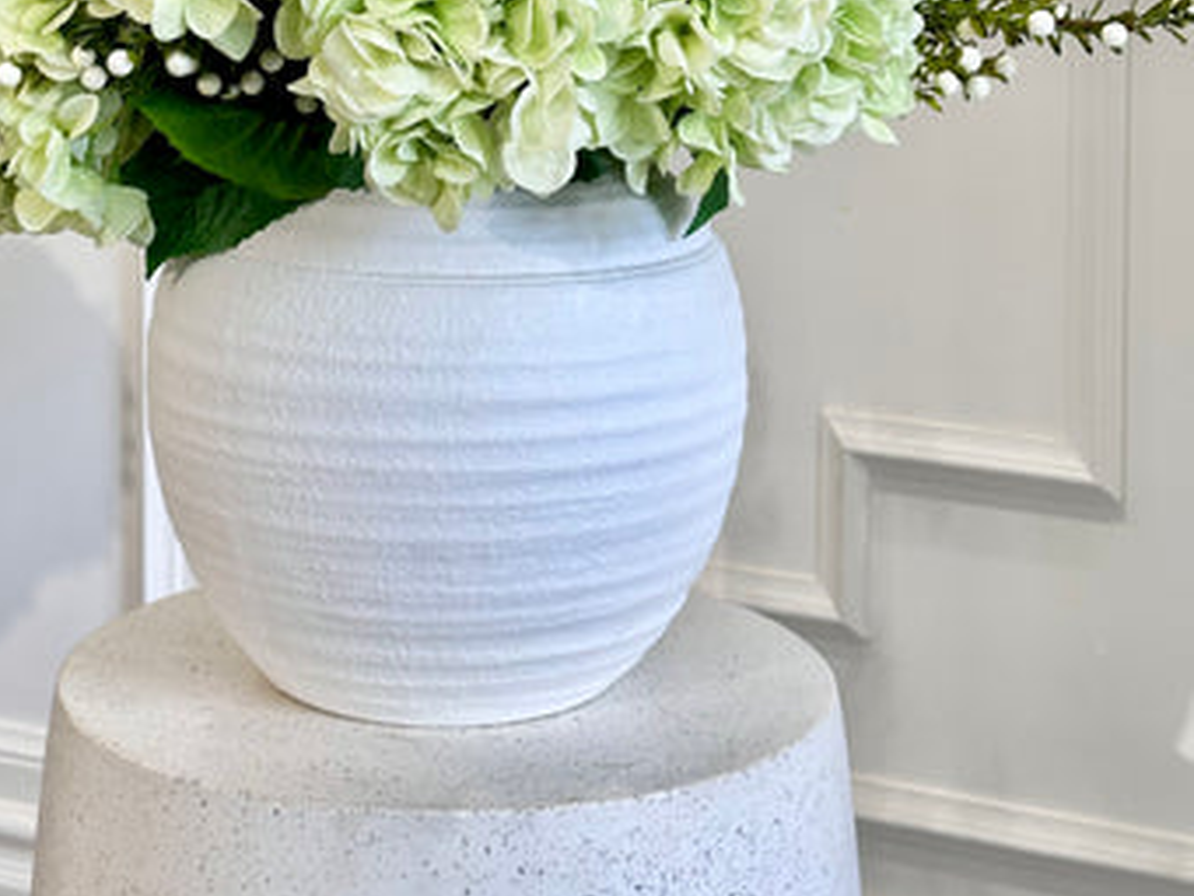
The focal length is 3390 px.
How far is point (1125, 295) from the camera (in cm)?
186.8
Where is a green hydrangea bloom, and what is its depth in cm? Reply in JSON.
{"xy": [8, 12], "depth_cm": 142.7}
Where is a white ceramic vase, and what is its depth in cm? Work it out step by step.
Location: (449, 442)
Edge pixels: (169, 505), (744, 386)
Size in the image = √((744 - 169)² + (505 - 386)²) = 587 px
Real size ≈ 24.9 cm
Depth = focal length × real size / size in the image = 3390 × 24.9 / 587 = 143.8 cm
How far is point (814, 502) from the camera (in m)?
1.97
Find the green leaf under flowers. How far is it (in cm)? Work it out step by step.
Location: (250, 148)
Edge pixels: (138, 106), (362, 183)
Size in the image = √((362 - 138)² + (183 - 106)²) = 237 px
Real size ≈ 10.0 cm
Depth = focal length × real size / size in the image = 3390 × 10.0 / 237 = 143.0 cm
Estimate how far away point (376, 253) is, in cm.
143.9
